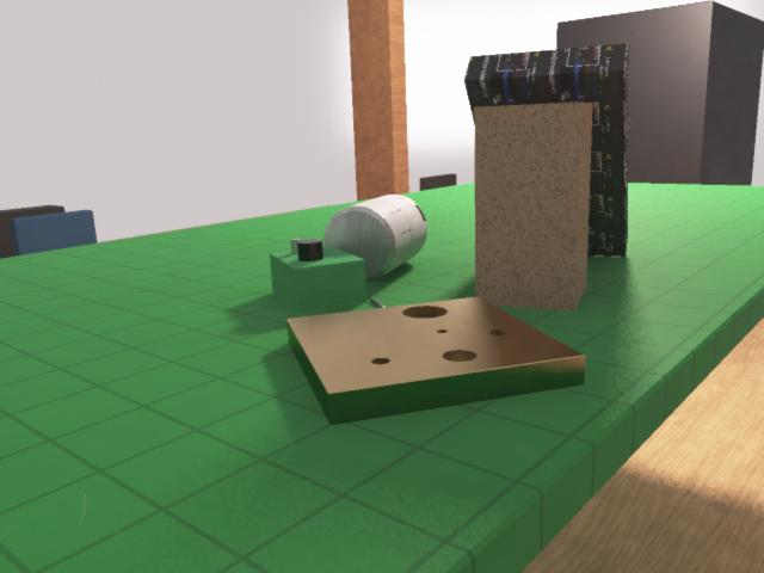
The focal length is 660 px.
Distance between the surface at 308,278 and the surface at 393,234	11.1cm
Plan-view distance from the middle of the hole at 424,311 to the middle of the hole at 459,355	9.4cm
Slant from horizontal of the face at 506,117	90 deg
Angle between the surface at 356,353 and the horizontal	0 deg
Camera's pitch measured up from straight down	76 deg
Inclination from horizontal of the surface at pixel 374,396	90 deg
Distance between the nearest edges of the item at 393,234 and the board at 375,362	13.5cm
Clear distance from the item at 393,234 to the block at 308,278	0.7cm
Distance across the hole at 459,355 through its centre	2.0cm
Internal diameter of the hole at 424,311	3.2cm
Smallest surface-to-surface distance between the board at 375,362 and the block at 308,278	7.5cm
